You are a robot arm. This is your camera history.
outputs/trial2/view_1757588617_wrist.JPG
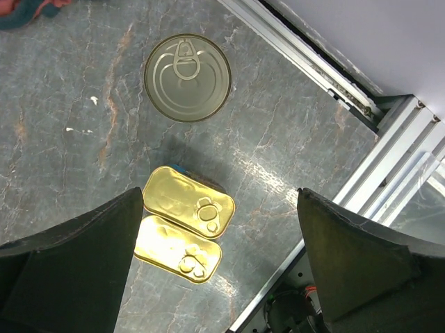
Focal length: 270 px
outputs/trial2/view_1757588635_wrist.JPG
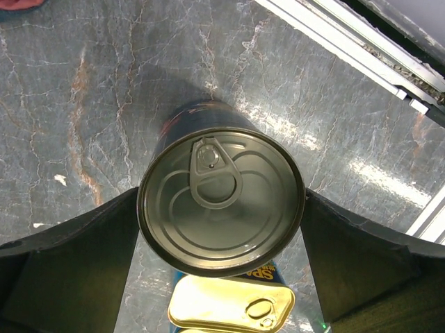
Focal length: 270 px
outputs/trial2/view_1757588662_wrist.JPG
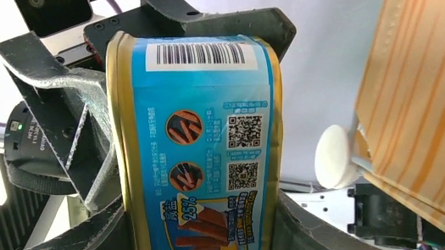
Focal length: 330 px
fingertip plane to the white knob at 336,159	2.7 centimeters
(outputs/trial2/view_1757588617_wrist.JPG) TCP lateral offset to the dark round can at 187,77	left 2.7 centimeters
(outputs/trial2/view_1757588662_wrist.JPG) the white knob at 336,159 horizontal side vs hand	right
